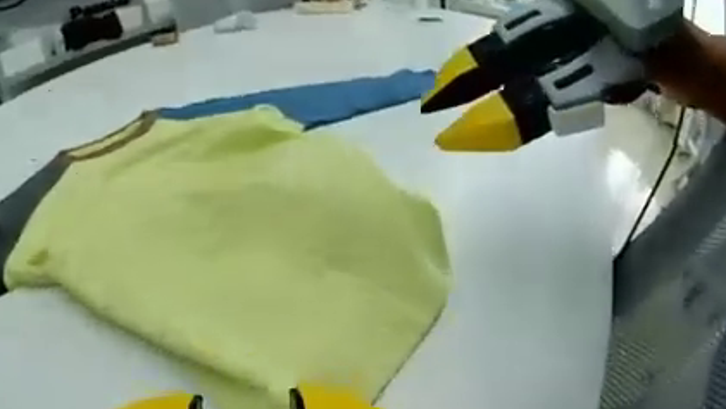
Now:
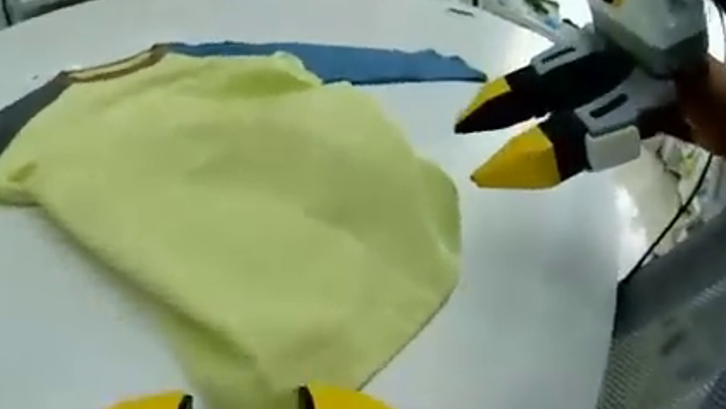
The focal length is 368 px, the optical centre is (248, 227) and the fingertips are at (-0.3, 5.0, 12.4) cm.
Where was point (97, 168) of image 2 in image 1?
[108, 242]
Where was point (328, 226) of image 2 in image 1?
[324, 267]
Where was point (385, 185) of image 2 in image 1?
[370, 223]
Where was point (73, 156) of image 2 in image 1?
[84, 234]
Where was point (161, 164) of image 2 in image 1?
[165, 231]
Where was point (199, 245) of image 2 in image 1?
[210, 303]
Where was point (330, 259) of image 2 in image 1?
[327, 295]
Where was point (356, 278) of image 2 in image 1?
[352, 308]
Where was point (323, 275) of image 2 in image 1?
[324, 313]
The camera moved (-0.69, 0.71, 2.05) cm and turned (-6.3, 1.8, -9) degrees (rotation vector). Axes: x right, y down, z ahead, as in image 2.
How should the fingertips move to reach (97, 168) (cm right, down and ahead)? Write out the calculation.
Match in image 1: (108, 242)
Lens distortion: too large to triangulate
Estimated depth: about 19.9 cm
Right of the camera: about -8.8 cm
Down from the camera: about -3.5 cm
From the fingertips = (right, down, depth) - fingertips = (-8.8, -3.5, 19.9) - (-0.3, 5.0, 12.4) = (-8.5, -8.5, 7.5) cm
Is that point where the fingertips would close? no
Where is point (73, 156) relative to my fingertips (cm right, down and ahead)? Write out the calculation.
Match in image 1: (84, 234)
Lens distortion: too large to triangulate
Estimated depth: about 20.9 cm
Right of the camera: about -11.0 cm
Down from the camera: about -4.5 cm
From the fingertips = (right, down, depth) - fingertips = (-11.0, -4.5, 20.9) - (-0.3, 5.0, 12.4) = (-10.7, -9.5, 8.5) cm
Is that point where the fingertips would close? no
